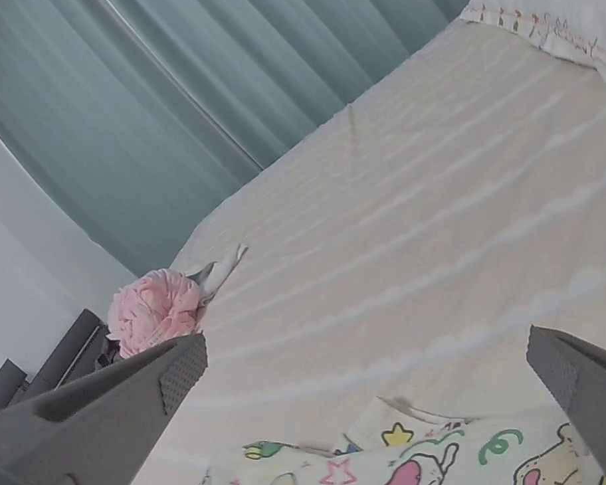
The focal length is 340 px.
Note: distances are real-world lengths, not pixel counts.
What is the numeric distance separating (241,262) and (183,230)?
5.352 feet

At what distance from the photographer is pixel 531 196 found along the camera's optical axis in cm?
25.8

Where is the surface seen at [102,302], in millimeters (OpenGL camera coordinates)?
(-1507, -494, -2497)

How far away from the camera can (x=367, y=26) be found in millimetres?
1233

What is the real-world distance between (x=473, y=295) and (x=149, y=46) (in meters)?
1.83

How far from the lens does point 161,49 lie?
4.899 feet

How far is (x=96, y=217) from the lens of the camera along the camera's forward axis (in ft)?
7.93

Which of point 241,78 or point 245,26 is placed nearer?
point 245,26

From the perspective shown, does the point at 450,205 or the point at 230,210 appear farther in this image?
the point at 230,210

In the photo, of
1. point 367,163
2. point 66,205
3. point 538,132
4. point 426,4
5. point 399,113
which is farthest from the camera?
point 66,205

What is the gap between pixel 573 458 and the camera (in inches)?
4.16

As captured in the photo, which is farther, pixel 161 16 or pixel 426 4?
pixel 161 16

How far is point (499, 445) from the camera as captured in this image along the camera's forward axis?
13.7 centimetres

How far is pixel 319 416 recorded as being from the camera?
0.30 m

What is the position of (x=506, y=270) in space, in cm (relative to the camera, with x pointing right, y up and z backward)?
(15.5, -2.7, -24.0)

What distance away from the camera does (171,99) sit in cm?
166.2

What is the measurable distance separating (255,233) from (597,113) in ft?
2.46

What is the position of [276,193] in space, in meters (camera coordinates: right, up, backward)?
(-0.078, 0.142, -1.007)

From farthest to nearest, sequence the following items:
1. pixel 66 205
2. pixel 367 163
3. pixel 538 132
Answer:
pixel 66 205, pixel 367 163, pixel 538 132

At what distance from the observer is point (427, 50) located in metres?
0.88

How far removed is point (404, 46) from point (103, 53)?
1.57m

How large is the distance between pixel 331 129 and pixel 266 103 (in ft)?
2.07

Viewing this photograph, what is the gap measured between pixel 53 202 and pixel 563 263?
10.204ft
